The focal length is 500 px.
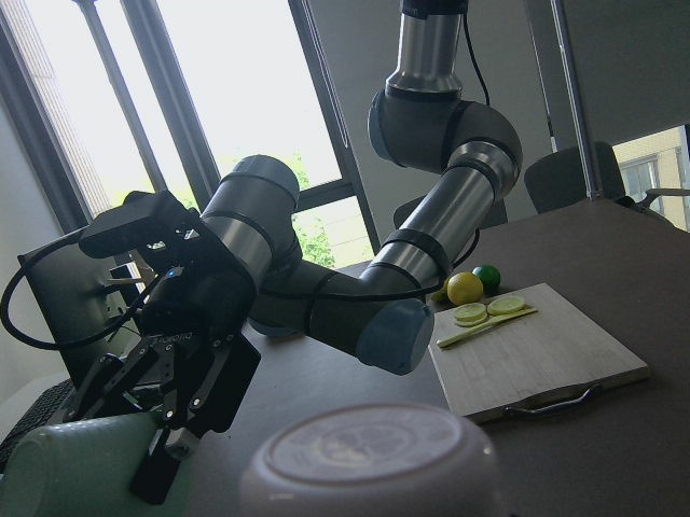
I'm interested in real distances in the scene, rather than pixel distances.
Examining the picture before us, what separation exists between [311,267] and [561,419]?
0.34 m

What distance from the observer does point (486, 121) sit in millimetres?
614

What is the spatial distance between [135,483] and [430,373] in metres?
0.53

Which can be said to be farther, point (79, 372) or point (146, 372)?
point (79, 372)

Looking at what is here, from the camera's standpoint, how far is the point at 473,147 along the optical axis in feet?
1.95

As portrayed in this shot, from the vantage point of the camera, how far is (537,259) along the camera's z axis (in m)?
1.06

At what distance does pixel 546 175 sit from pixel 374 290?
5.615 feet

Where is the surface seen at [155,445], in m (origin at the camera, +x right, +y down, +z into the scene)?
(-0.112, 0.109, 0.296)

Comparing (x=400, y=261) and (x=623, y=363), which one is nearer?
(x=400, y=261)

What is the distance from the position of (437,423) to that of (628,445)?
0.41 meters

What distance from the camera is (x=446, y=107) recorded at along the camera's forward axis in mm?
640

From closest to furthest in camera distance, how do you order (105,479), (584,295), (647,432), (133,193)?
(105,479)
(133,193)
(647,432)
(584,295)

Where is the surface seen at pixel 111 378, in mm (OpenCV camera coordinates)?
(-167, 84, 359)

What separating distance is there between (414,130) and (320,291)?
304mm

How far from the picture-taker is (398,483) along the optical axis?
15.9cm

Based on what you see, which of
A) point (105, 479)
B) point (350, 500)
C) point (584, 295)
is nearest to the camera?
point (350, 500)

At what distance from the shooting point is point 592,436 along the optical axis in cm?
53.1

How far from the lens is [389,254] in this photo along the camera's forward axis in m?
0.49

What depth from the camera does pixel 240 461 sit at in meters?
0.69

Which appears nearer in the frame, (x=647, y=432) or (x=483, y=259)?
(x=647, y=432)

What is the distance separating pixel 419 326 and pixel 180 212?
22.0 centimetres

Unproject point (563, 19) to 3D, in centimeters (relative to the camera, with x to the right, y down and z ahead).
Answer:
(53.9, -59.9, 123.8)

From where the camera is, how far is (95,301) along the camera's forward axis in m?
1.18
